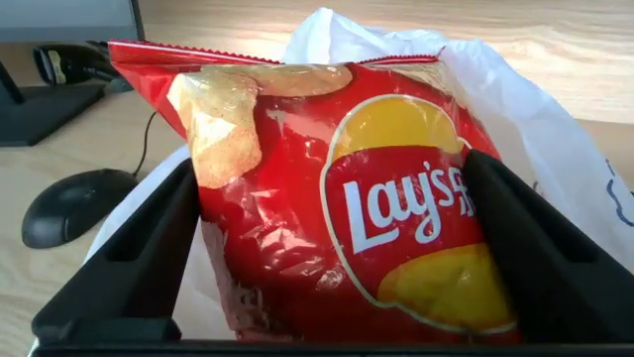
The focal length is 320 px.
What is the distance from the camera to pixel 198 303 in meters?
0.163

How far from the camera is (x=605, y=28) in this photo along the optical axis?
30.8 centimetres

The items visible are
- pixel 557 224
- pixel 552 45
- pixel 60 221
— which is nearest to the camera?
pixel 557 224

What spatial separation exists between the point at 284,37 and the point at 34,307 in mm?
375

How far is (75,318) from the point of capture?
59 millimetres

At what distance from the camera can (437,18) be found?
0.350m

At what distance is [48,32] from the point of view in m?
0.347

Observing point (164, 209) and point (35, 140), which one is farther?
point (35, 140)

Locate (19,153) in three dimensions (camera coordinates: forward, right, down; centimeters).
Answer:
(35.6, -33.0, -3.1)

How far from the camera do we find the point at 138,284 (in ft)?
0.228

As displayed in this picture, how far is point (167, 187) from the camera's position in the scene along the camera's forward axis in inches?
3.81

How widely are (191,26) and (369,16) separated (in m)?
0.256

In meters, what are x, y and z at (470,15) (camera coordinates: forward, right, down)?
(0.338, 0.165, -0.176)

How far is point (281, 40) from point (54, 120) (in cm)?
30.2

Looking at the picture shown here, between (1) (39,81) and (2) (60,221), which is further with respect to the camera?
(1) (39,81)

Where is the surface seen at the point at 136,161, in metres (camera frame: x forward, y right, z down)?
(0.333, -0.186, -0.020)

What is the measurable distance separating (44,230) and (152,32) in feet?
1.203

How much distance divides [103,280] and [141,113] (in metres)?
0.417

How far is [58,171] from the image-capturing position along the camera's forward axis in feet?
1.063

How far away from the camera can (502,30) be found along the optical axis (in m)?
0.337

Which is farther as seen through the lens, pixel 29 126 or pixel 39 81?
pixel 39 81

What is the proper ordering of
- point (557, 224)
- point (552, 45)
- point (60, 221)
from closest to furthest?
point (557, 224) < point (60, 221) < point (552, 45)

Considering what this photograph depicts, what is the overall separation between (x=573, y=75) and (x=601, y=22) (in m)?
0.053
